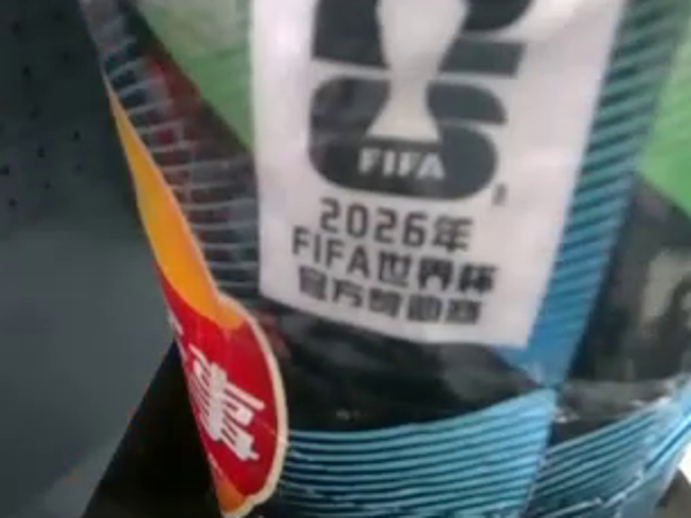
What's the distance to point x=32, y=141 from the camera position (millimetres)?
419 millimetres.

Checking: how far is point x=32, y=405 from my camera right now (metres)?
0.345 metres.

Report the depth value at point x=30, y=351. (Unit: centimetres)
36.9 centimetres.

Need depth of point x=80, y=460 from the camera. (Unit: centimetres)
32.7 centimetres.

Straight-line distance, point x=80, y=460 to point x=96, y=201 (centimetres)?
19.3 centimetres.

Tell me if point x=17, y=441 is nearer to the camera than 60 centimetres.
Yes.

